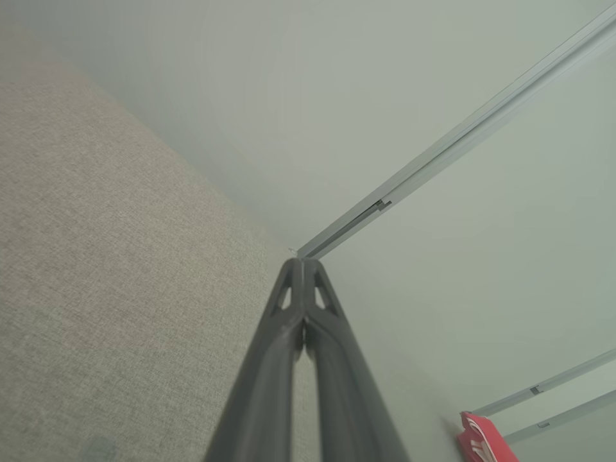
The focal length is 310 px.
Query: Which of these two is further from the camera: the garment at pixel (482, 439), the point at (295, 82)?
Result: point at (295, 82)
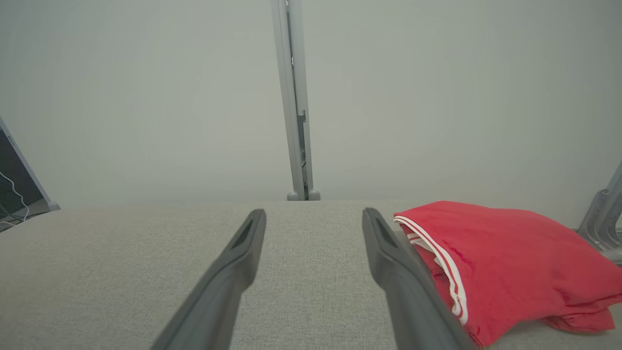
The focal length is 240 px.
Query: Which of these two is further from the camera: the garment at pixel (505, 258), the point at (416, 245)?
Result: point at (416, 245)
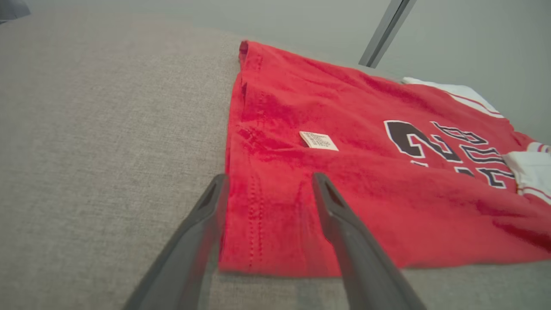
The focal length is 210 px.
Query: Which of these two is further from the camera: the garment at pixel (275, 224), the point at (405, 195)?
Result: point at (405, 195)
